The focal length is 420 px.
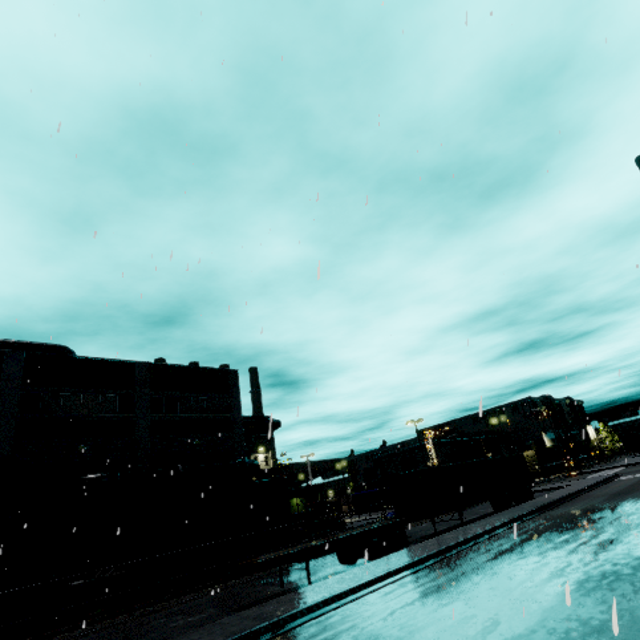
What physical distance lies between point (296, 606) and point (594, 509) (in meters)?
17.7

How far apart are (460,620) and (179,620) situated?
1271 cm

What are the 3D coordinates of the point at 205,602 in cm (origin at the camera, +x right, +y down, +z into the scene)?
(-497, 1244, 1945)

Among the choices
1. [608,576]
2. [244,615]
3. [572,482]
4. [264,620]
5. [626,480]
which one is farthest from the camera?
[572,482]

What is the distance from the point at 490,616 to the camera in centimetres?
951

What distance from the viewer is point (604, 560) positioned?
39.1 ft

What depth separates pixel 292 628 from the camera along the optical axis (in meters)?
12.1

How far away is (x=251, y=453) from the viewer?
182 feet

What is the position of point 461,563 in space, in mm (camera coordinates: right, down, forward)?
(5301, 9077, 15911)

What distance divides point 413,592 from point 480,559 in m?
4.16

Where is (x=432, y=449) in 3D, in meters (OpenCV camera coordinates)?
(14.43, 16.59, 54.07)

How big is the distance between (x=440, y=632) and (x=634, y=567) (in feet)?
18.4

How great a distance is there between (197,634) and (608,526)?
51.1 ft

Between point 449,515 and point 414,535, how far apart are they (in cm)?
802

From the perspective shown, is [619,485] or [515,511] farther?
[619,485]

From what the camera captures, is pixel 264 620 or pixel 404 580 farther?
pixel 404 580

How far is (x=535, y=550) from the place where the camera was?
15.3m

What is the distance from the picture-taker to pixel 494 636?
27.4ft

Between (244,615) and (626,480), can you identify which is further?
(626,480)

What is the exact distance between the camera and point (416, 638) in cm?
925

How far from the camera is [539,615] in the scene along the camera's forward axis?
8.91 meters

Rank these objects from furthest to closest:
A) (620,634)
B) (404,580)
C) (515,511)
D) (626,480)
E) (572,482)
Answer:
(572,482)
(626,480)
(515,511)
(404,580)
(620,634)

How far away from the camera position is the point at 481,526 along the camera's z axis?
2301cm
